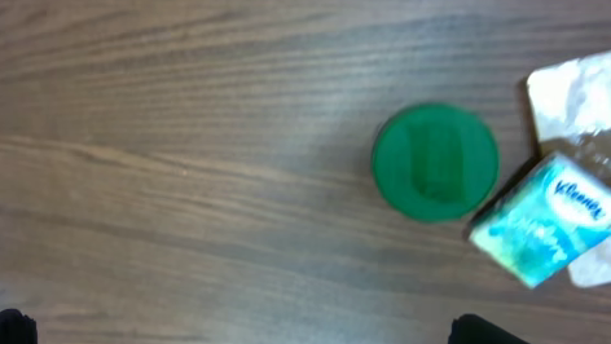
Q: Sweeping the teal packet at (554, 219) closer to the green lid: fingers go on which side of the teal packet at (554, 219), left or right, in the camera view?
A: right
Q: In which direction, left or right, would the green lid travel across the frame if it were brought toward the middle?
A: left
Q: If the teal packet at (554, 219) were shoved to the right across the picture, would it head toward the middle or the edge?
A: the edge
Q: If you crop this photo a little at a time from the top edge, which of the green lid or the teal packet at (554, 219) gets cut off first?
A: the green lid
